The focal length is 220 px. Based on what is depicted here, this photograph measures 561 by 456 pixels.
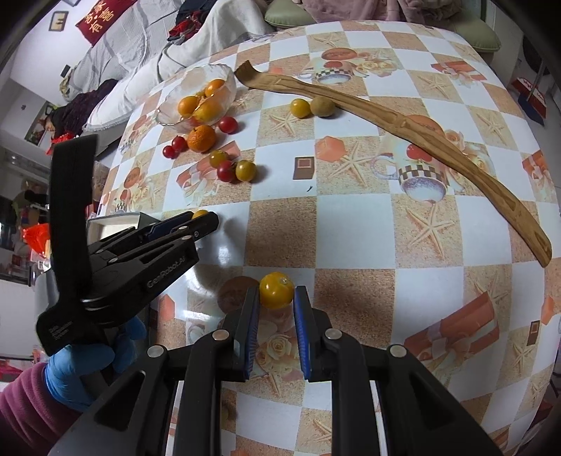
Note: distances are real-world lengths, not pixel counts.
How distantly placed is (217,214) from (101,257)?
128 millimetres

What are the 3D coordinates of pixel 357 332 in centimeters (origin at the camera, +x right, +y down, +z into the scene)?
(6.5, 7.3, 15.0)

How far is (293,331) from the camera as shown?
168 millimetres

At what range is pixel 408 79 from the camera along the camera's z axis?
17.4cm

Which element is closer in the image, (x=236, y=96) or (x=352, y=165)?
(x=352, y=165)

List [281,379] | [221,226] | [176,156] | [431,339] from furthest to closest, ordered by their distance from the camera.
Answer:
[176,156], [221,226], [281,379], [431,339]

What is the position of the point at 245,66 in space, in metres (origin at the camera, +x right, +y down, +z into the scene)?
(-0.043, -0.253, 0.237)

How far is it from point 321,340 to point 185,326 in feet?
0.60

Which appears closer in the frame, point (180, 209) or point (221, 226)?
point (221, 226)

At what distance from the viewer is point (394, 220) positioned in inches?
6.22

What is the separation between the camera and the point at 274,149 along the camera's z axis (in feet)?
0.70

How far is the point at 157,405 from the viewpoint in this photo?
45 mm

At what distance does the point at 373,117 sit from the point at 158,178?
0.950 feet

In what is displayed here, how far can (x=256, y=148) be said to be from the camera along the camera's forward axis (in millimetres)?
222

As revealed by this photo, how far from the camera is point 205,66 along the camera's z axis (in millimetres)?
238

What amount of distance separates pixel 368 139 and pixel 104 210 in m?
0.46

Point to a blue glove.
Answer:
(81, 365)

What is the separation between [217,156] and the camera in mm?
214

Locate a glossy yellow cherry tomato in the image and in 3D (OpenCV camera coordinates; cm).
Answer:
(277, 290), at (0.1, 2.8, 11.8)
